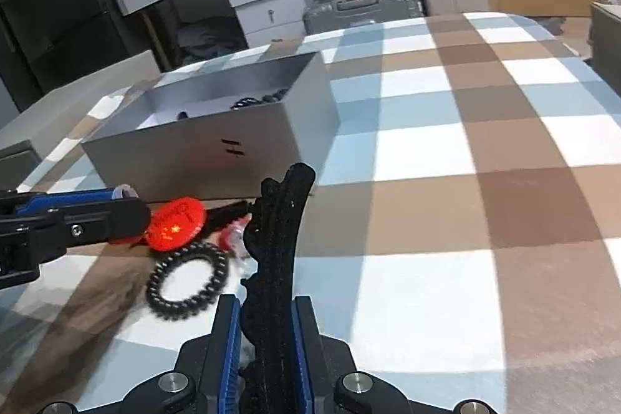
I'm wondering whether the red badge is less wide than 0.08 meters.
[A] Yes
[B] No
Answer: A
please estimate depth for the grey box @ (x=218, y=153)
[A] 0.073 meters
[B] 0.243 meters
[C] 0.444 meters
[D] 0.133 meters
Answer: B
